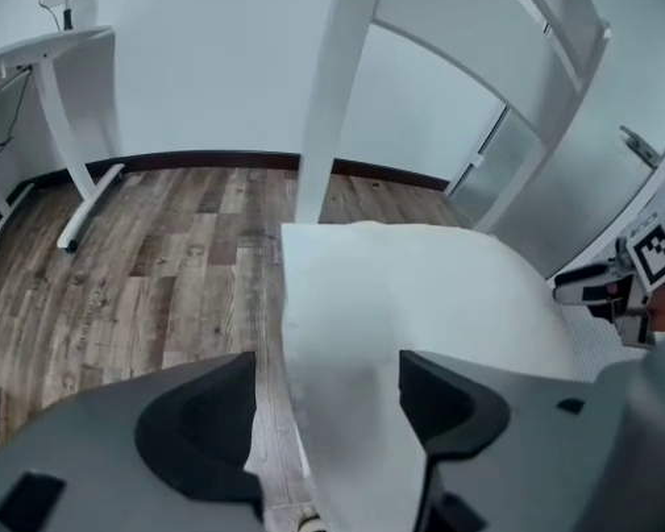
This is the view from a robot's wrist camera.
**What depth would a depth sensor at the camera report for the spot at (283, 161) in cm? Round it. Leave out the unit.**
103

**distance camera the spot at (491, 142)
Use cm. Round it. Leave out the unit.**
101

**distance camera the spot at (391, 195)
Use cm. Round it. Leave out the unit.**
117

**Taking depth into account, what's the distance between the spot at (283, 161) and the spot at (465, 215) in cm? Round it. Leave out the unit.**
133

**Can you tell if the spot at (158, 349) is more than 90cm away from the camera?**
No.

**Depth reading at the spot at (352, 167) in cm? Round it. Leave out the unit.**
115

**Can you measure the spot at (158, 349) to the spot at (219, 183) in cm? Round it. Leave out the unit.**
81

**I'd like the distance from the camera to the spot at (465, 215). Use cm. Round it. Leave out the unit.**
131

